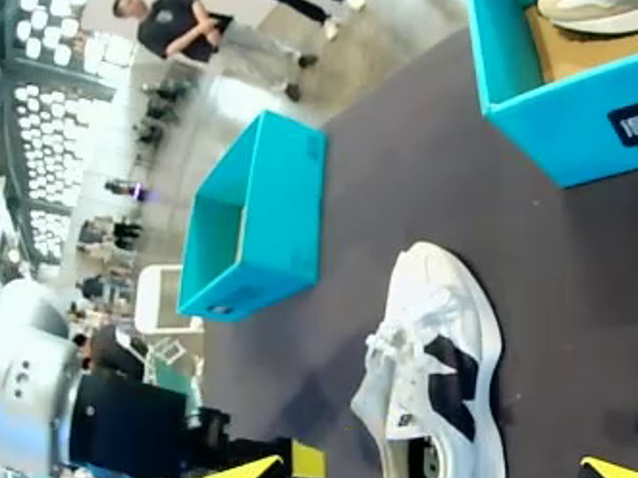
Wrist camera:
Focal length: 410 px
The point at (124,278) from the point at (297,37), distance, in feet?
Measured in 3D, the distance from the point at (124,278) to the point at (297,37) is 15.1 ft.
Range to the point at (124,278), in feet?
From the lens, the point at (124,278) is about 20.4 ft away.
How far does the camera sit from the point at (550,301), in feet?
The distance from the camera to the point at (550,301) is 1.1 ft.
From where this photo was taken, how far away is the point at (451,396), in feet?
The point at (451,396) appears at a camera distance of 1.0 ft.
